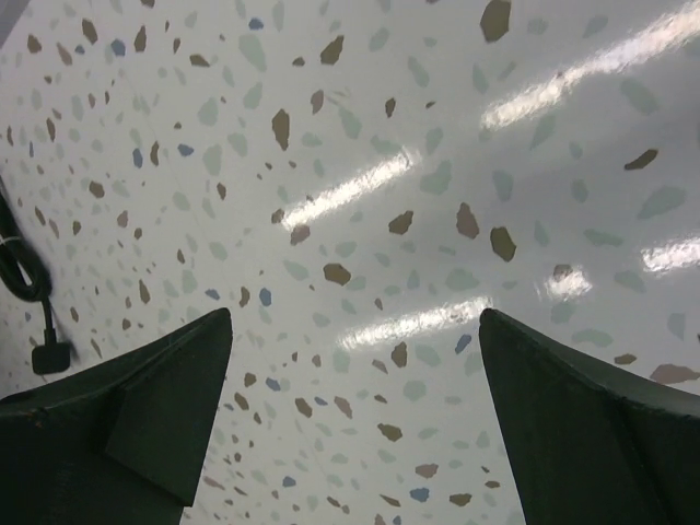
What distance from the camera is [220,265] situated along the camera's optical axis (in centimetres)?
34.4

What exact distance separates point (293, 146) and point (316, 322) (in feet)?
0.413

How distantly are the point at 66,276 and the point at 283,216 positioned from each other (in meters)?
0.310

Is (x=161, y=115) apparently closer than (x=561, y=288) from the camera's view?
No

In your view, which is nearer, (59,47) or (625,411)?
(625,411)

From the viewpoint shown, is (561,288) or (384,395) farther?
(384,395)

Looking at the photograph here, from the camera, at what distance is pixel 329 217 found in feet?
0.929

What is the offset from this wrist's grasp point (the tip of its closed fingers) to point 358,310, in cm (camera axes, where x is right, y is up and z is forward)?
(0.1, -1.0, 14.8)

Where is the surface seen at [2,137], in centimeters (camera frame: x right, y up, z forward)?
(-35.7, 13.2, 42.6)

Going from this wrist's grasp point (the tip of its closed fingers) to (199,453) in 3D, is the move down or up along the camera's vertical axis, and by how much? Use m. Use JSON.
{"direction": "down", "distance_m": 0.034}

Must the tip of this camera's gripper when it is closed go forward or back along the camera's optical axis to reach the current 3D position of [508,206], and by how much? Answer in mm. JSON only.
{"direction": "forward", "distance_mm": 81}

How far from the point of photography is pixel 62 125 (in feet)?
1.239

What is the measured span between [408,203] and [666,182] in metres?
0.127

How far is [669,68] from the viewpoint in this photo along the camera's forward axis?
18.1cm

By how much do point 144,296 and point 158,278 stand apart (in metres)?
0.033

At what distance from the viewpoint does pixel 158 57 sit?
0.304 m

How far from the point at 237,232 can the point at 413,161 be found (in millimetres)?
150

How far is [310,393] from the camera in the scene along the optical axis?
0.346 m

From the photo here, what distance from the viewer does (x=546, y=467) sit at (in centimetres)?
9.7

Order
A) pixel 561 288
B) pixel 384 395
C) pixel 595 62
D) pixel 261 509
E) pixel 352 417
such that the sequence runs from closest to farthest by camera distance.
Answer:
pixel 595 62 → pixel 561 288 → pixel 384 395 → pixel 352 417 → pixel 261 509

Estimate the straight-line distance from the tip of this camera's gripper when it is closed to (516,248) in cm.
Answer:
12.6

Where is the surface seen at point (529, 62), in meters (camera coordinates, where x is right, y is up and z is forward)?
(0.082, 0.099, 0.204)

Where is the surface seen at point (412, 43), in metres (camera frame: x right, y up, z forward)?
(0.028, 0.119, 0.225)

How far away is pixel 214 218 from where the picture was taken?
331mm

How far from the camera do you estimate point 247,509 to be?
1.461ft

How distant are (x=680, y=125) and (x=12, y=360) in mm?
774

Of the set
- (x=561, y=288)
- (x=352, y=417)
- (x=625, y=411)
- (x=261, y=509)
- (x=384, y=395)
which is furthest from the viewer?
(x=261, y=509)
